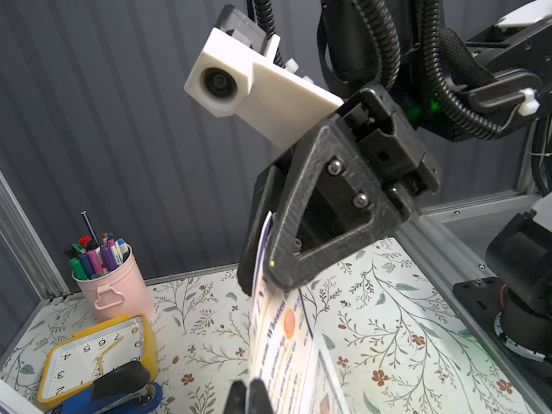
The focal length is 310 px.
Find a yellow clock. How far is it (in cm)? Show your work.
Position in the image: (116, 343)
Endpoints: (43, 374), (155, 343)
Size in pixels = sqrt((155 - 43)^2 + (374 - 343)^2) = 116 px
Physical size: about 15.6 cm
Depth = focal length * physical size / size in pixels = 310 * 15.6 / 116 = 41.7 cm
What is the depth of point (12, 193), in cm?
59.4
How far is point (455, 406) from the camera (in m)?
0.34
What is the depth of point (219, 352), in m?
0.46
